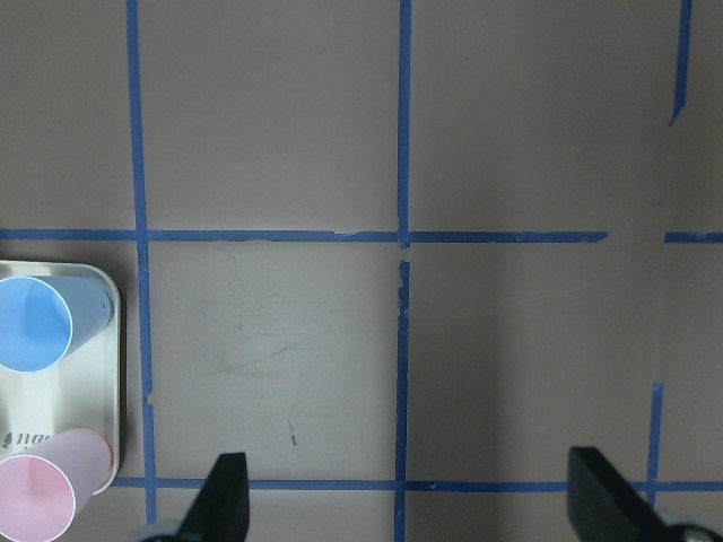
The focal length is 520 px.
Quick one: lateral offset from the jaws to the tray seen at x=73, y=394?
left 292 millimetres

Check the distance from my fingertips to the cup seen at x=51, y=315.
around 419 millimetres

How far ahead of the fingertips, along the gripper's axis, is the tray?
around 327 millimetres

